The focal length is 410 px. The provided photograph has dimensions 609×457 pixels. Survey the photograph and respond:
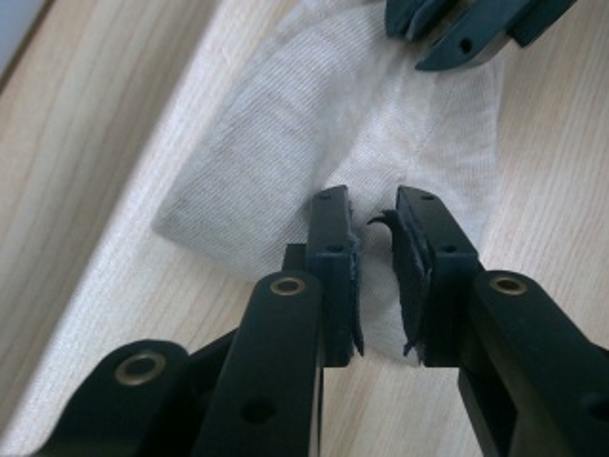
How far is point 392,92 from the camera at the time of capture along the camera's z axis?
114 mm

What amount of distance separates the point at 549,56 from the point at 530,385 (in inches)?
5.43

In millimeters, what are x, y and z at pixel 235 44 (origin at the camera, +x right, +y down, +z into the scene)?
(-22, -60, 137)

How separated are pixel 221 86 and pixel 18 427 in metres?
0.115

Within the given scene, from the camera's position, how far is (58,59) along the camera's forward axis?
0.439 ft

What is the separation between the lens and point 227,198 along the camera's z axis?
98 millimetres

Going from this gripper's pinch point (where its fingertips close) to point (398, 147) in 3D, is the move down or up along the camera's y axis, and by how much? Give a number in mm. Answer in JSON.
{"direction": "up", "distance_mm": 19}

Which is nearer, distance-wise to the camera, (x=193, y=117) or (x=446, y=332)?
(x=446, y=332)

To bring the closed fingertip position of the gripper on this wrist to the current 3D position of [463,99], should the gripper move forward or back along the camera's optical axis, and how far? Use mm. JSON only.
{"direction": "forward", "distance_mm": 20}

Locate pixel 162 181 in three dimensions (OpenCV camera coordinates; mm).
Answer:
(-43, -14, 131)

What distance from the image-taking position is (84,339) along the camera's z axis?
0.410ft

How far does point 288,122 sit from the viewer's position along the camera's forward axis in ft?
0.311

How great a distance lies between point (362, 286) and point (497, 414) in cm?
5.3

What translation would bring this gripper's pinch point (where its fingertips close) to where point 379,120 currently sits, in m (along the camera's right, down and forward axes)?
(0.007, -0.026, 0.009)

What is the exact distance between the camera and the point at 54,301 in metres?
0.126

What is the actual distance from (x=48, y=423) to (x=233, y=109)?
0.340ft

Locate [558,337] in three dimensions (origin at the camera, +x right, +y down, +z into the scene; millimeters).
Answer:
(37, 16, 57)

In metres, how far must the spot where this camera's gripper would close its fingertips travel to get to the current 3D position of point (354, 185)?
0.012

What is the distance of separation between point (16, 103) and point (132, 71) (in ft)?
0.114

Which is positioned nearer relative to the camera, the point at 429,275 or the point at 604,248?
the point at 429,275

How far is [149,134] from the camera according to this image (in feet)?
0.435

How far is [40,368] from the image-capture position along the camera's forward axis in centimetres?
12.4

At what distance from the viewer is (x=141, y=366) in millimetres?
63

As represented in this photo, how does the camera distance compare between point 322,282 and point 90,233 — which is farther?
point 90,233
